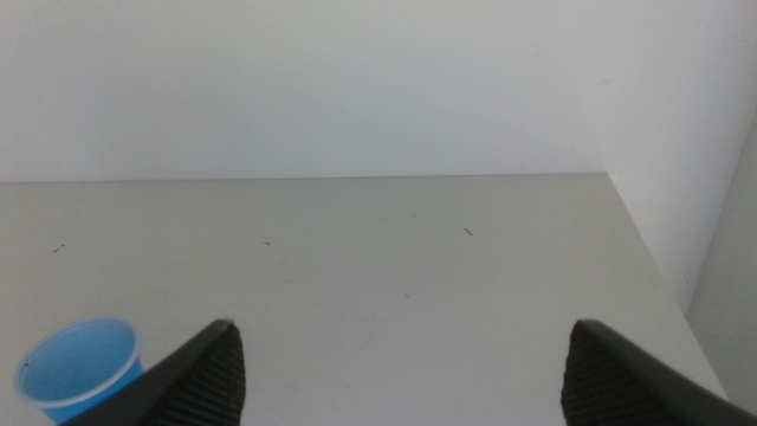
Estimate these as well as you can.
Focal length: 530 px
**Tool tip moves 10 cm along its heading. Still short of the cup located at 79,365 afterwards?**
yep

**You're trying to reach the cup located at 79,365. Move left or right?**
left

